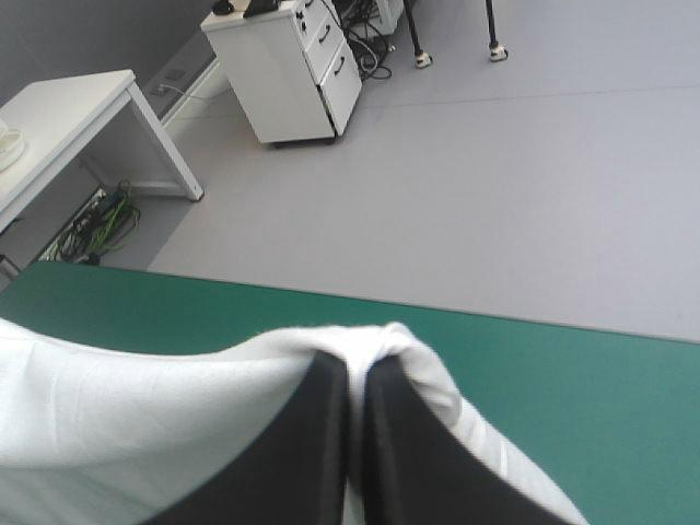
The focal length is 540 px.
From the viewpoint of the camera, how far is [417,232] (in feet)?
5.80

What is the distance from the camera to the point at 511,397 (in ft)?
1.70

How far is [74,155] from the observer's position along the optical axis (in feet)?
5.88

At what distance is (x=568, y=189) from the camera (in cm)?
170.6

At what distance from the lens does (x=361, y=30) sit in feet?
8.48

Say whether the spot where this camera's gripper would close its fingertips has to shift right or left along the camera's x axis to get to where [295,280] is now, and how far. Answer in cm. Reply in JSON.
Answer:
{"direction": "left", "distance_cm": 17.7}

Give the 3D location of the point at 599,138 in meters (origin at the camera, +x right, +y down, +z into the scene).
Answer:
(0.843, -0.332, 1.829)

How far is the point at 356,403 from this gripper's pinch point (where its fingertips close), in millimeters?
17

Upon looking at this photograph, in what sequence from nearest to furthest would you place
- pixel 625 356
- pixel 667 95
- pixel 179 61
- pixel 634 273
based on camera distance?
pixel 625 356 → pixel 634 273 → pixel 667 95 → pixel 179 61

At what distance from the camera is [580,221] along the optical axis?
159.8 cm

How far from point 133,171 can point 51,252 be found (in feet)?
1.62

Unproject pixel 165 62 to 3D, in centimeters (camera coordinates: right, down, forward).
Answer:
(-103.9, -98.9, 308.7)

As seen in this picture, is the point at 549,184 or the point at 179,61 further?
the point at 179,61

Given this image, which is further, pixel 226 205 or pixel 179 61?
pixel 179 61

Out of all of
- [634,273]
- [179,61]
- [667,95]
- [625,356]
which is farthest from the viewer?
[179,61]

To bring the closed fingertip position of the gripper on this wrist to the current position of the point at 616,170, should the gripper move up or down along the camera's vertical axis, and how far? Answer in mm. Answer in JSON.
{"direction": "up", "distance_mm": 242}

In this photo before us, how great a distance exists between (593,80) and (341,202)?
1.06 metres

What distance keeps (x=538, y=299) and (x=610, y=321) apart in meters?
0.18

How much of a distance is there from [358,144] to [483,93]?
0.56m

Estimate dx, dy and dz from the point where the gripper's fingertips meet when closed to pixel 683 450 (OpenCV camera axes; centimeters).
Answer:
(27.1, 14.2, 32.2)

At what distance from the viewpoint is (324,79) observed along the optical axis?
216.1 cm

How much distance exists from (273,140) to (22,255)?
1181 mm

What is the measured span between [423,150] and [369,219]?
39.5 centimetres

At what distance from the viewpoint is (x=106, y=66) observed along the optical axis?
8.926 ft

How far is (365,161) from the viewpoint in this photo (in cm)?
214.3

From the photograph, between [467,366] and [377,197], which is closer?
[467,366]

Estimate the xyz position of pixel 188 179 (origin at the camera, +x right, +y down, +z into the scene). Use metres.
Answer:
(-0.686, -0.245, 2.318)
